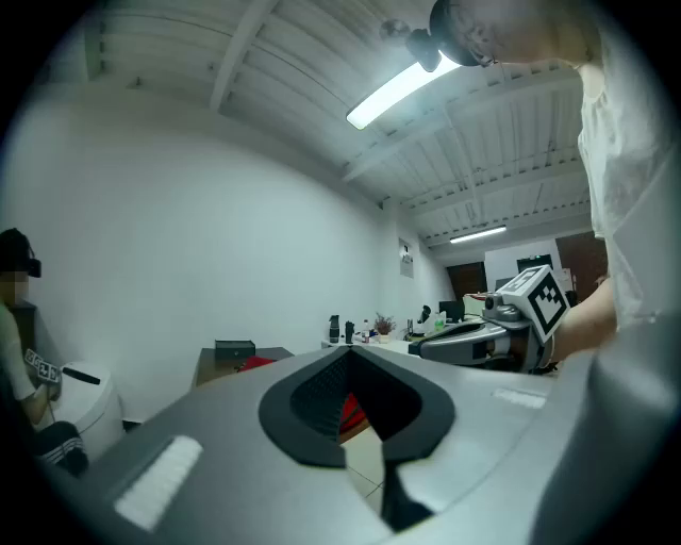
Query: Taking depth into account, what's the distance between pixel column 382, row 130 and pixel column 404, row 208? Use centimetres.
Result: 152cm
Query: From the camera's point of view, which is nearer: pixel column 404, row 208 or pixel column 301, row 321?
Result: pixel column 301, row 321
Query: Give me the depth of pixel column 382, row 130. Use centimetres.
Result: 135cm
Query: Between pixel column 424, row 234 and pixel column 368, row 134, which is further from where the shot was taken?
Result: pixel column 424, row 234
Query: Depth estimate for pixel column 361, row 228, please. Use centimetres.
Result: 206cm
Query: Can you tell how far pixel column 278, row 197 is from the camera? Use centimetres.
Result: 131cm
